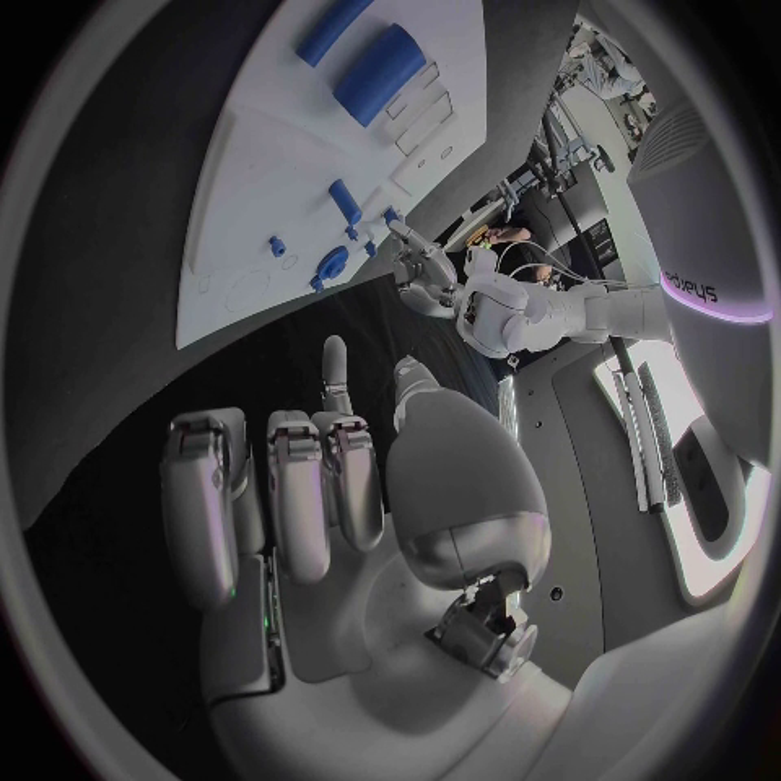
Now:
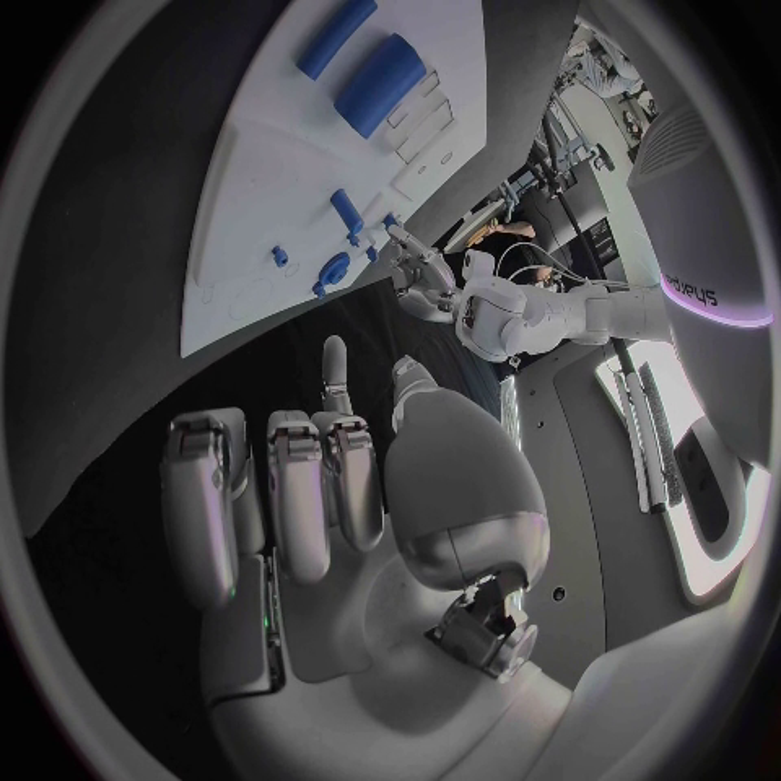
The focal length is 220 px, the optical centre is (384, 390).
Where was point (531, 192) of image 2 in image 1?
[531, 192]
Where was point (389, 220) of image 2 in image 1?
[390, 214]
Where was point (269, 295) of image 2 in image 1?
[266, 287]
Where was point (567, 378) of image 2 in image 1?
[565, 378]
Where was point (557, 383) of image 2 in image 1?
[555, 383]
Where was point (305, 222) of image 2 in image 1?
[303, 212]
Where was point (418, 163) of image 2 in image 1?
[418, 156]
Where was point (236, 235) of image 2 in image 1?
[233, 223]
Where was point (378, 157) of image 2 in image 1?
[377, 148]
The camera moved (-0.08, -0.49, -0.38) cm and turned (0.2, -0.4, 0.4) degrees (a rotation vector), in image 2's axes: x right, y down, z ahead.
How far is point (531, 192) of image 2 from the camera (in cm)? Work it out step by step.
In image 1: (531, 192)
Lens distortion: too large to triangulate
Estimated depth ≈ 116.4 cm
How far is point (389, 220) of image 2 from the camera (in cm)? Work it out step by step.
In image 1: (390, 214)
Lens distortion: too large to triangulate
Estimated depth ≈ 29.7 cm
